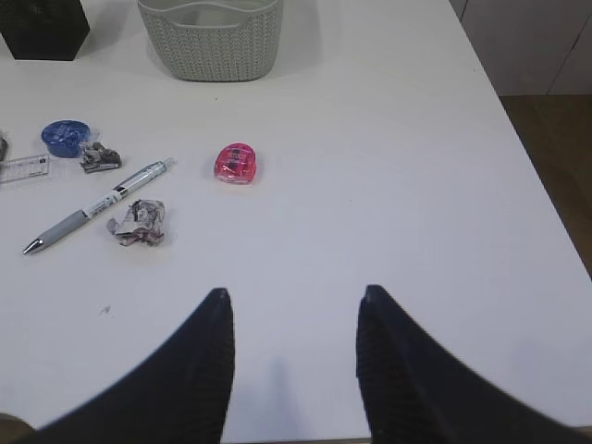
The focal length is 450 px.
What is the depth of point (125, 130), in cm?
47.5
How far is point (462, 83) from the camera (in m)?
0.53
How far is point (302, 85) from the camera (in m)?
0.53
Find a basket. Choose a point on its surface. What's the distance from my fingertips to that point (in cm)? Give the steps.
Where the fingertips would meet: pixel (293, 300), depth ≈ 12.1 cm
Basket: pixel (218, 41), depth ≈ 47.3 cm
Forward = object depth − fingertip depth = 47.3 − 12.1 = 35.2 cm
Right of the fingertips ≈ -8.1 cm
Down from the fingertips ≈ -19.5 cm
Total distance = √(forward² + right² + down²) = √(35.2² + (-8.1)² + (-19.5)²) = 41.0 cm
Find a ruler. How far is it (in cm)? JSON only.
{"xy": [31, 166], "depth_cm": 43.0}
